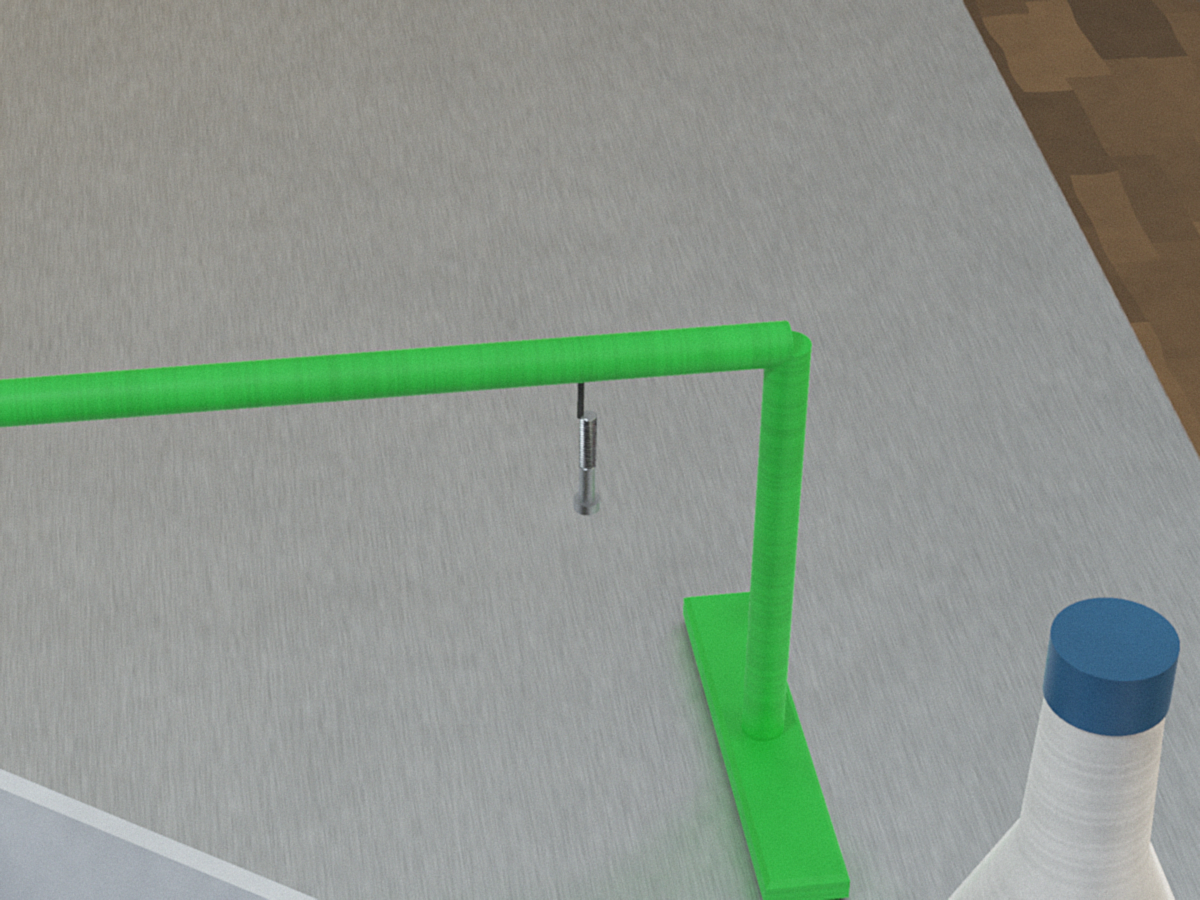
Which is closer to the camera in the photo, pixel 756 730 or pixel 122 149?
pixel 756 730

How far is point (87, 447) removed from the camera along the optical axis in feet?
4.07

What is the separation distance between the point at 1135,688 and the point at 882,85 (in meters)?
0.85

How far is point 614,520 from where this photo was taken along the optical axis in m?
1.21

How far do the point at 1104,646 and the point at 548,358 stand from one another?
0.32 metres

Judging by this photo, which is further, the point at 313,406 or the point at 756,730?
the point at 313,406

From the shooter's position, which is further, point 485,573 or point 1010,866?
point 485,573

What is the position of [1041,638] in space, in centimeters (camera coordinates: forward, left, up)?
(115.2, -17.2, -7.3)

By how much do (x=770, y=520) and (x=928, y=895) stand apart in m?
0.14

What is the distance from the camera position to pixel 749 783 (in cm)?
106.6

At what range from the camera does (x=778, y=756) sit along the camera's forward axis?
3.536ft

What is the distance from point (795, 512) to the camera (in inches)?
40.30

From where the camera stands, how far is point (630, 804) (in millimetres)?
1073

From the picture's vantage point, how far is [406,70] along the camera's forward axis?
1501 millimetres

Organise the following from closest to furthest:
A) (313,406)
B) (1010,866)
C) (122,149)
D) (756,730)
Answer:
(1010,866)
(756,730)
(313,406)
(122,149)

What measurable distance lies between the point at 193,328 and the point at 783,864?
16.58 inches

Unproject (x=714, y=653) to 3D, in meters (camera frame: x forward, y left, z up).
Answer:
(1.123, -0.043, -0.077)

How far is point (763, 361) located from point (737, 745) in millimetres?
171

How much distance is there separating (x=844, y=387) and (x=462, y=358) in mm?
354

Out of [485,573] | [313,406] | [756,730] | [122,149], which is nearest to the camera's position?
[756,730]

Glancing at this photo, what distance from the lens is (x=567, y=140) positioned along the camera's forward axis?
1.45 metres

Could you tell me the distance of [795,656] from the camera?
114.1cm

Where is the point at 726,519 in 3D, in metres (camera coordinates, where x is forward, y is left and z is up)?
(1.209, -0.052, -0.028)
